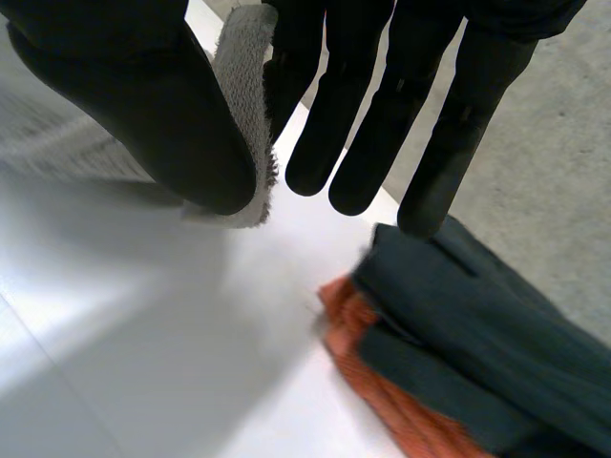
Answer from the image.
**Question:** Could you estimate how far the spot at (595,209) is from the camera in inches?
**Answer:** 19.8

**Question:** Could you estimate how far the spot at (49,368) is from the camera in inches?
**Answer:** 6.3

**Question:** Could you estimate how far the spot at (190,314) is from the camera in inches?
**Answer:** 8.4

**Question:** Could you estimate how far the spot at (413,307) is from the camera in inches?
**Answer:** 8.6

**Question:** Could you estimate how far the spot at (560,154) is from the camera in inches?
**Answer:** 19.7

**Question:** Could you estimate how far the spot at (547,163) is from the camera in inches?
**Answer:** 20.2

